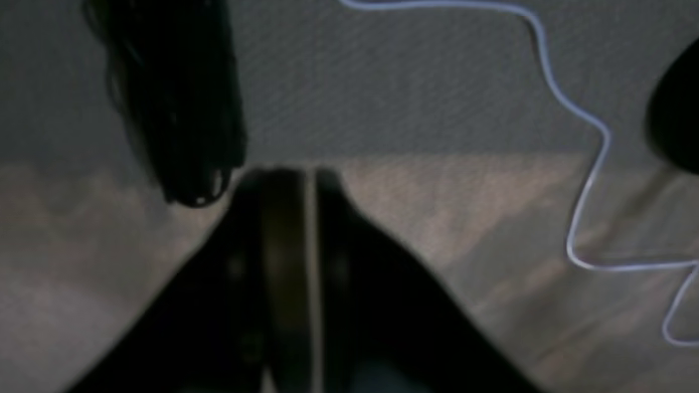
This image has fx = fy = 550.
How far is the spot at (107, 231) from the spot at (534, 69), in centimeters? ~59.6cm
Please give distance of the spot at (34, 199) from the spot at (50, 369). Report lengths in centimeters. ~39.1cm
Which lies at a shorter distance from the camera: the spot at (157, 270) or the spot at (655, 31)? The spot at (655, 31)
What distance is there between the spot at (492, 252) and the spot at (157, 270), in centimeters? ~50.6cm
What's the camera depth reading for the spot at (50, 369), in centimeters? ~93.2cm
